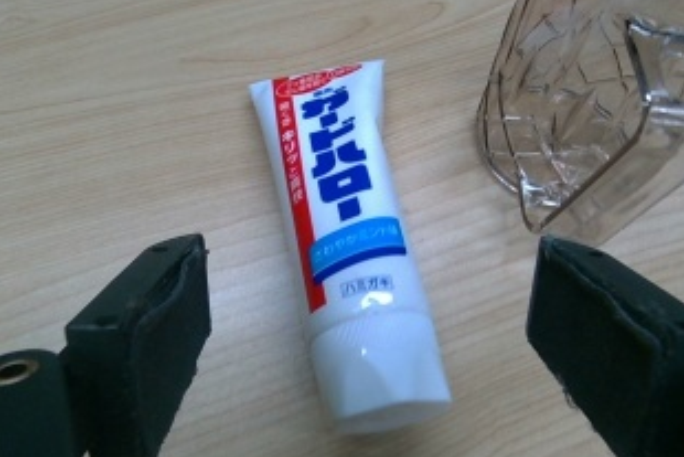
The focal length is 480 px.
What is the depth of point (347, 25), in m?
0.247
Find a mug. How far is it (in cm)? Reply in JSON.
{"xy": [610, 96], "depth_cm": 13.6}
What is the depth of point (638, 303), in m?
0.071
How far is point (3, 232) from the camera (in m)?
0.191
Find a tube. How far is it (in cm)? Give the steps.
Position in the image: (349, 248)
Edge pixels: (297, 261), (405, 239)
Apparent size = √((405 − 297)² + (261 − 239)²) = 110 px
Physical size ≈ 3.5 cm
Distance = focal length × physical size / apparent size = 480 × 3.5 / 110 = 15.3 cm
